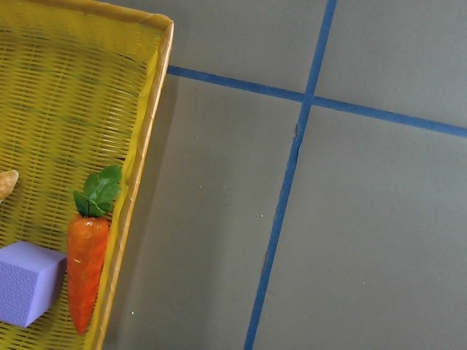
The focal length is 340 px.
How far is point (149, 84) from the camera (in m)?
0.352
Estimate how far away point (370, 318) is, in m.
0.381
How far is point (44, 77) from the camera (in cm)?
38.9
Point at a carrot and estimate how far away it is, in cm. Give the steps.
Location: (88, 227)
Endpoints: (70, 312), (101, 171)
Size in pixels = √((101 - 70)² + (312 - 171)²) = 144 px
Real size ≈ 16.3 cm
Depth = focal length × real size / size in pixels = 340 × 16.3 / 144 = 38.5 cm
